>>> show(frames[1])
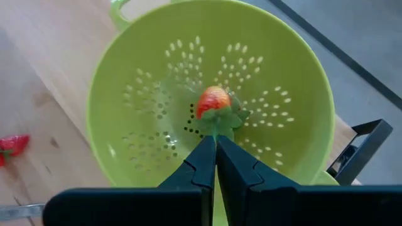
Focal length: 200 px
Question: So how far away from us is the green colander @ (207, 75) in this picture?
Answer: 18.4 cm.

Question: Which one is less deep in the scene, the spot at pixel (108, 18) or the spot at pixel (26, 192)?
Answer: The spot at pixel (108, 18).

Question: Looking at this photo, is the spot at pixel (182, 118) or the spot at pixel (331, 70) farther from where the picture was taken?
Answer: The spot at pixel (331, 70).

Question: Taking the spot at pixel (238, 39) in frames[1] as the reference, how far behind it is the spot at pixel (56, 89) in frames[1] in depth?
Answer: 3.0 cm.

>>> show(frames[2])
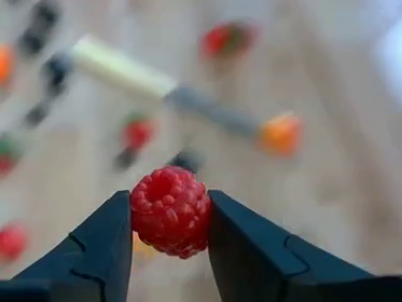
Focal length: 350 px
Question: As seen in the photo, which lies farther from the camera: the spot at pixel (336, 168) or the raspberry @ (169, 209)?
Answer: The spot at pixel (336, 168).

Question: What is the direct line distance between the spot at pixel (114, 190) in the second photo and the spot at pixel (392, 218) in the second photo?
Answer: 24.6 cm.

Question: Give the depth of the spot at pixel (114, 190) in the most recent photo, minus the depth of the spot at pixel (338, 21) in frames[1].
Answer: -120.7 cm.

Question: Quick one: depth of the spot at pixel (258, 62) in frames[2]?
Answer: 38.9 cm.

